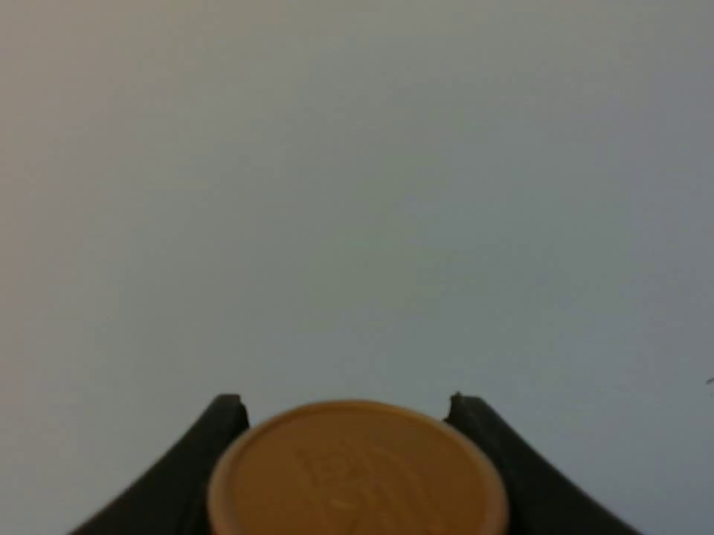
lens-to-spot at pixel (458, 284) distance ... 12.0 inches
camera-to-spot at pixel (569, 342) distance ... 12.6 inches
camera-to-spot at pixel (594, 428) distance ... 13.2 inches
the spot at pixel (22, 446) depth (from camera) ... 11.3 inches
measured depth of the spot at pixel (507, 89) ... 11.3 inches
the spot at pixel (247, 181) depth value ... 11.1 inches
